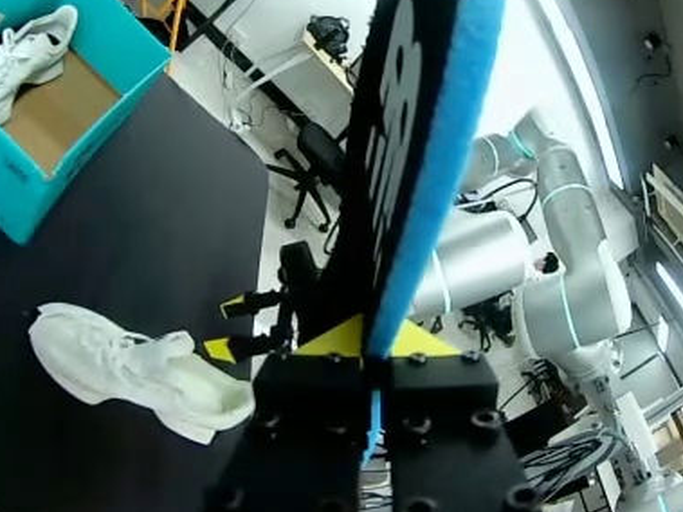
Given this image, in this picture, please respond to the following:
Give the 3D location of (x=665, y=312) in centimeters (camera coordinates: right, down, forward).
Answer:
(513.4, 125.6, 446.6)

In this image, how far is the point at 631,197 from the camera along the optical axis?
392.7cm

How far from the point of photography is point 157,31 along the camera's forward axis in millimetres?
2074

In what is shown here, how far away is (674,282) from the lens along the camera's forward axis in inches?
142.27

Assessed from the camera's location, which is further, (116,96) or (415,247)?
(116,96)

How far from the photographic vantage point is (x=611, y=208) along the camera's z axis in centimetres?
426.1

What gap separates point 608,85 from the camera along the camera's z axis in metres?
2.928

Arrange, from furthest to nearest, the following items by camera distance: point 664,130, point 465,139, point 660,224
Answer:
point 660,224 > point 664,130 > point 465,139

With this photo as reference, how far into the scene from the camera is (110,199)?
1.740 feet

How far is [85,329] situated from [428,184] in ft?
1.349

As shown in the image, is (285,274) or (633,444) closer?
(285,274)

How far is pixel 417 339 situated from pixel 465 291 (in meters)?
0.324

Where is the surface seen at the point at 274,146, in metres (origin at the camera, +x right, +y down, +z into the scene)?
(-0.539, -0.849, 2.897)

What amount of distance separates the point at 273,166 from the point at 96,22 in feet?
6.575

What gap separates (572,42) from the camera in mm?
2581

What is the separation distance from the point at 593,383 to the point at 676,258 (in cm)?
474.1

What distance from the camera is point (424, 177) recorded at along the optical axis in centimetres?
6.5

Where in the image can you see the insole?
(420, 101)
